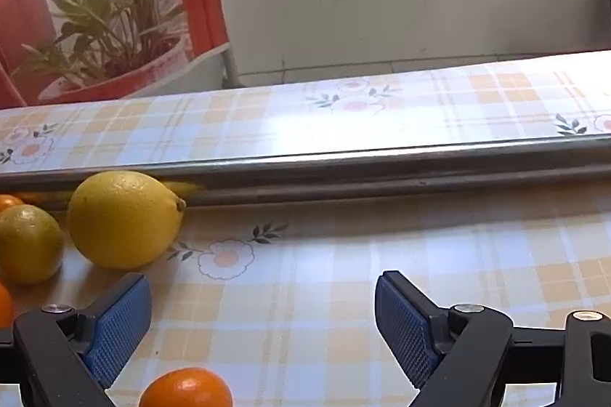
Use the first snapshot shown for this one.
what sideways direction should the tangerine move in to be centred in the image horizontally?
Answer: Right
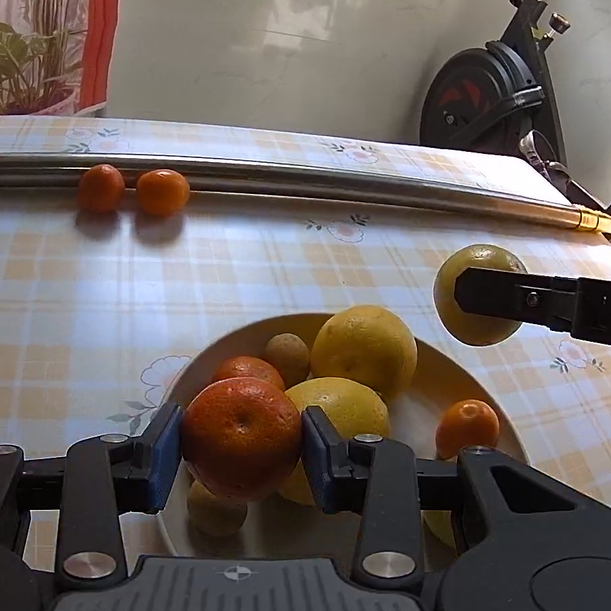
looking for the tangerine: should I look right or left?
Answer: Left
